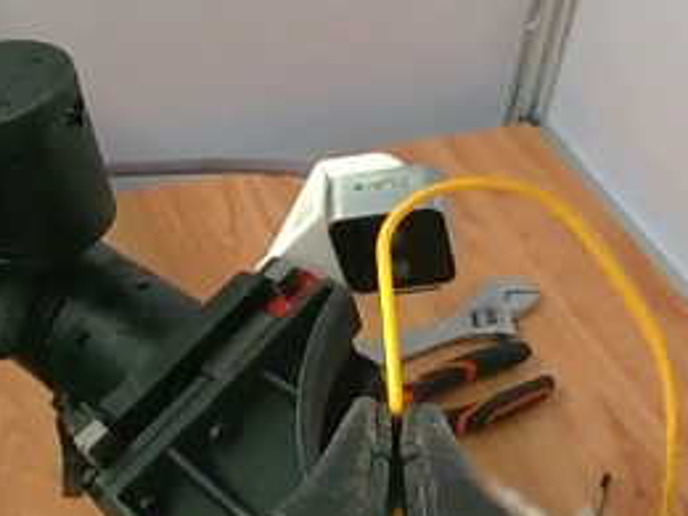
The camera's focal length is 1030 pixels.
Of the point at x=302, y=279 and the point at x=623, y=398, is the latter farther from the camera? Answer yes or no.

Yes.

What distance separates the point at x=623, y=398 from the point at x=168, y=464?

528 millimeters.

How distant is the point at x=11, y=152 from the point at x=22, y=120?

10 millimeters.

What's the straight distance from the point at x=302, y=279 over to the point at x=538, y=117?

764 millimeters.

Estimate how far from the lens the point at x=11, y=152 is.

318 millimeters.

